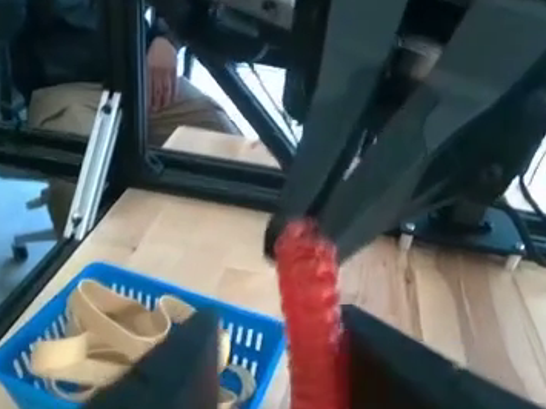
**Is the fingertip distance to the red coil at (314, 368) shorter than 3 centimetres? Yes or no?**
yes

